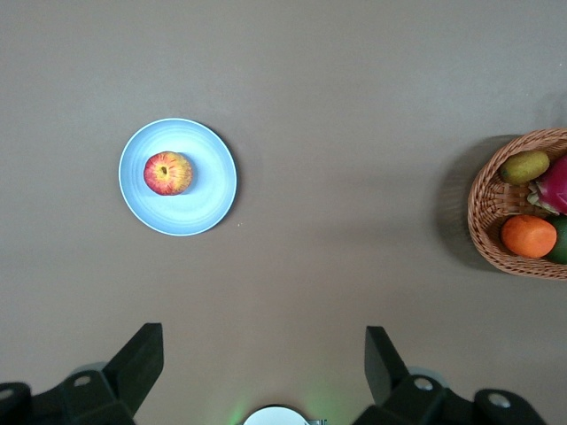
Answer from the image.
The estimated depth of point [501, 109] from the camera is 57.9 cm.
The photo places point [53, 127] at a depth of 58.1 cm.
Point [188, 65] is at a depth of 56.1 cm.
